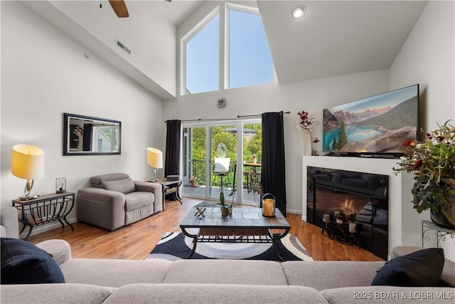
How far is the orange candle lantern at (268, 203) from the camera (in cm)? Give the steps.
Opposite edges: (269, 192), (268, 217)
Actual size ≈ 28.8 cm
Apparent size = sqrt((269 - 268)^2 + (217 - 192)^2) = 25 px
Focal length ≈ 190 px
Depth = focal length * actual size / apparent size = 190 * 28.8 / 25 = 218.9 cm
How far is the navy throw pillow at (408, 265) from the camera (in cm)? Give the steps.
Opposite edges: (376, 271), (442, 270)
Actual size ≈ 29.4 cm
Apparent size = sqrt((442 - 376)^2 + (271 - 270)^2) = 66 px
Depth = focal length * actual size / apparent size = 190 * 29.4 / 66 = 84.6 cm
